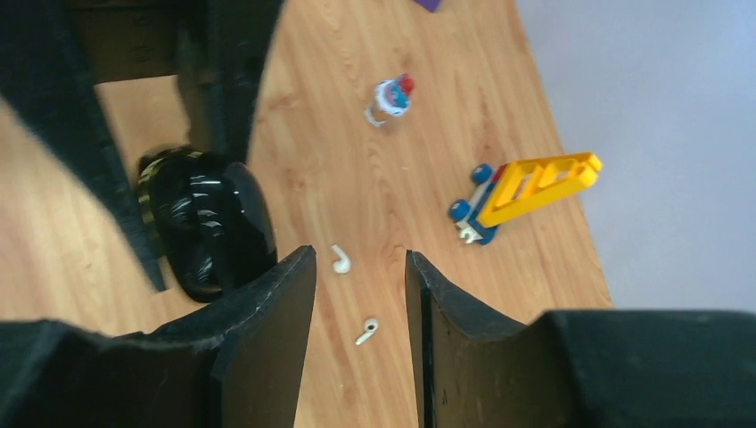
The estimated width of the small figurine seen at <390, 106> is 0.039 m.
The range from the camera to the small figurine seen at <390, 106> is 0.412 m.
